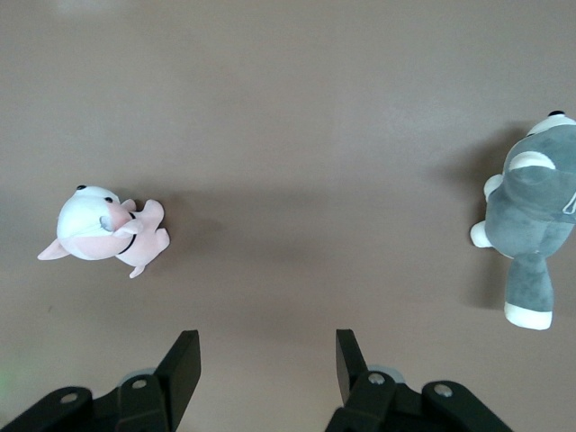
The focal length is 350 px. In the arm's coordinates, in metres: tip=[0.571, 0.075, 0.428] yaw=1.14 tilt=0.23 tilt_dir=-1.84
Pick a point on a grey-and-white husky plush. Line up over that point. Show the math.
Grey-and-white husky plush: pixel (531, 199)
Spot straight below the gripper: (339, 213)
Gap right in the image ≈ 0.234 m
Gap up in the image ≈ 0.039 m
Image right, in the arm's axes = (cos(yaw), sin(yaw)) = (cos(1.14), sin(1.14)) = (0.418, 0.909)
Image up, in the arm's axes = (-sin(yaw), cos(yaw)) = (-0.909, 0.418)
Move = gap right × image right + gap up × image up = 0.234 × (0.418, 0.909) + 0.039 × (-0.909, 0.418) = (0.062, 0.229) m
Target = tip + move = (0.571, 0.075) + (0.062, 0.229) = (0.633, 0.304) m
Distance to move = √(0.062² + 0.229²) = 0.237 m
Lined up already (within 0.02 m)? 0.237 ≥ 0.02, so no
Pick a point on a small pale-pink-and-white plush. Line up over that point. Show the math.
Small pale-pink-and-white plush: pixel (103, 229)
Spot straight below the gripper: (339, 213)
Gap right in the image ≈ -0.323 m
Gap up in the image ≈ -0.005 m
Image right, in the arm's axes = (cos(yaw), sin(yaw)) = (cos(1.14), sin(1.14)) = (0.418, 0.909)
Image up, in the arm's axes = (-sin(yaw), cos(yaw)) = (-0.909, 0.418)
Move = gap right × image right + gap up × image up = -0.323 × (0.418, 0.909) + (-0.005) × (-0.909, 0.418) = (-0.130, -0.296) m
Target = tip + move = (0.571, 0.075) + (-0.130, -0.296) = (0.441, -0.221) m
Distance to move = √((-0.130)² + (-0.296)²) = 0.323 m
Lined up already (within 0.02 m)? 0.323 ≥ 0.02, so no
